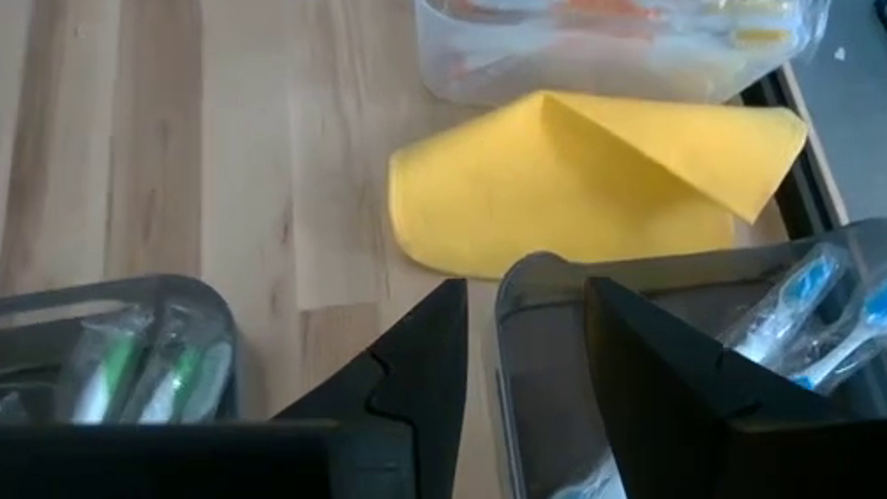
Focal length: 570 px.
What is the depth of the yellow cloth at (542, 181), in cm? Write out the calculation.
True span ≈ 21.0 cm
Opposite edges: (390, 201), (800, 148)
Apparent span = √((800 − 390)² + (201 − 148)²) = 413 px
Distance = focal length × true span / apparent span = 570 × 21.0 / 413 = 29.0 cm
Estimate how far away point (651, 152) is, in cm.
28.8
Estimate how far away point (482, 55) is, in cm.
30.7
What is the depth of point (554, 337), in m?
0.288
